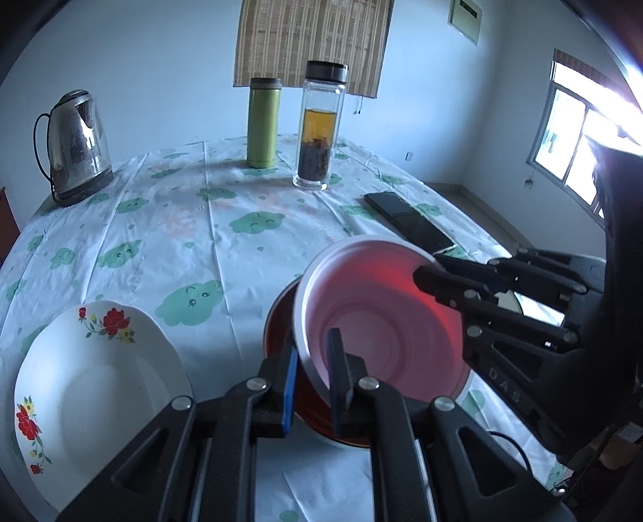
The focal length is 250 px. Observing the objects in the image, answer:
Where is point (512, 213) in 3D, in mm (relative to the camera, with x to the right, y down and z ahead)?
(2461, -755, 2245)

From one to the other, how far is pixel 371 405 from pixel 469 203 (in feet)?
11.306

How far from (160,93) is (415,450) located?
185.6cm

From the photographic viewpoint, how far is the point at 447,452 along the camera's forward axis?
0.045m

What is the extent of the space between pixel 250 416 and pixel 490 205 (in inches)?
137.79

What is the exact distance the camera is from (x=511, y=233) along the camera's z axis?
228.6 centimetres

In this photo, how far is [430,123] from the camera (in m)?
1.988

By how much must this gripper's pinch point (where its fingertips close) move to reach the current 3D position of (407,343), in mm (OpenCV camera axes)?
(66, 14, 31)

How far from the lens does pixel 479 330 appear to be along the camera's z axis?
3.53 inches

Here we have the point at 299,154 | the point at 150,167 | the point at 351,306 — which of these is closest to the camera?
the point at 351,306

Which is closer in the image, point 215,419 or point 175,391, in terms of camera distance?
point 215,419

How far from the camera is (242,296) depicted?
218 millimetres

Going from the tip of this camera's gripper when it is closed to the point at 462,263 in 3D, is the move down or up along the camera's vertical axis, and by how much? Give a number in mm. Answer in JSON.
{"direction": "up", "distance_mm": 42}

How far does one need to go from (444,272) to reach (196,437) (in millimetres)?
150

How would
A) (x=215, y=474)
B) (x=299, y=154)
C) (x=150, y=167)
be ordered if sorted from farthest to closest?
(x=150, y=167)
(x=299, y=154)
(x=215, y=474)

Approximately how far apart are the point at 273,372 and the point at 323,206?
301 mm

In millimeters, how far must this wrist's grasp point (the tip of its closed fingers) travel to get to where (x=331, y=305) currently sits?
38

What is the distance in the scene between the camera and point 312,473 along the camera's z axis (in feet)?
0.401

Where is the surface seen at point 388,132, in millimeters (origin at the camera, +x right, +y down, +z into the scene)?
(692, -1322, 1933)

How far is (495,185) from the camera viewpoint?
235.6 cm

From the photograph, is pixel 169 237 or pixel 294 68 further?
pixel 294 68

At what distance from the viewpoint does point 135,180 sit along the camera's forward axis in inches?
14.86

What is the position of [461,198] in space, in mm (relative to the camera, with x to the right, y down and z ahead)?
(1972, -1016, 2743)

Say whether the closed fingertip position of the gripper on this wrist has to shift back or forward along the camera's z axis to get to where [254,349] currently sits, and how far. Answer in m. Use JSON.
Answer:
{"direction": "forward", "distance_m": 0.054}

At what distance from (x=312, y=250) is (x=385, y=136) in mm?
2188

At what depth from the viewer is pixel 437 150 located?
2270 mm
